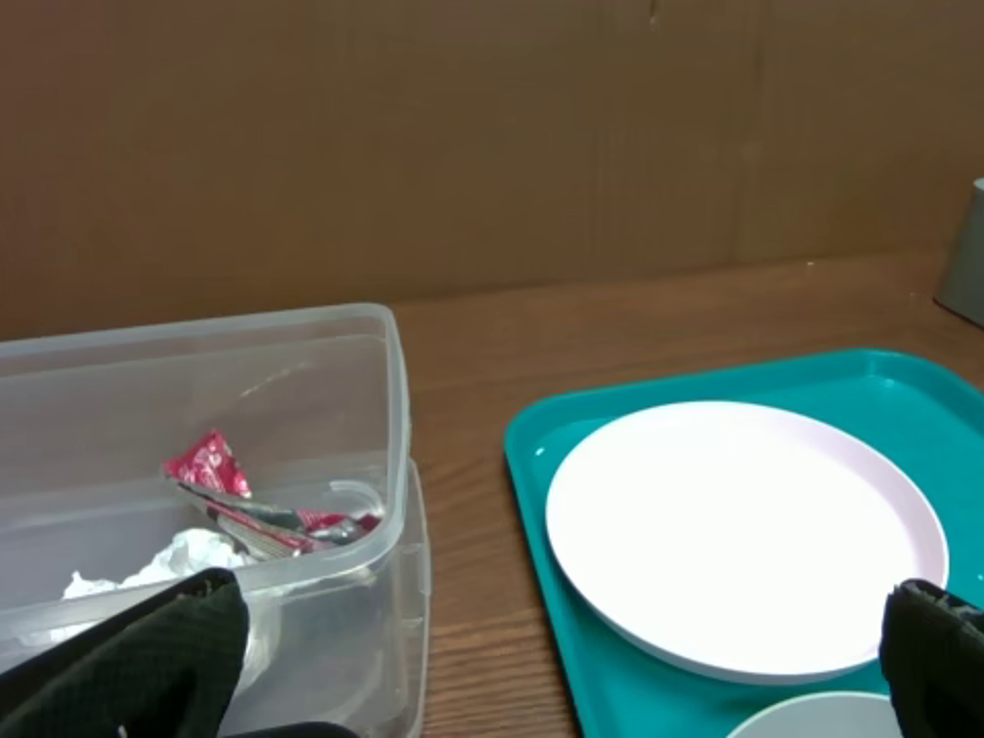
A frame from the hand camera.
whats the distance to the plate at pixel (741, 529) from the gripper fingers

26.2 centimetres.

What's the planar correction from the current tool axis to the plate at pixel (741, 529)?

Right: 8.8 centimetres, down: 14.8 centimetres.

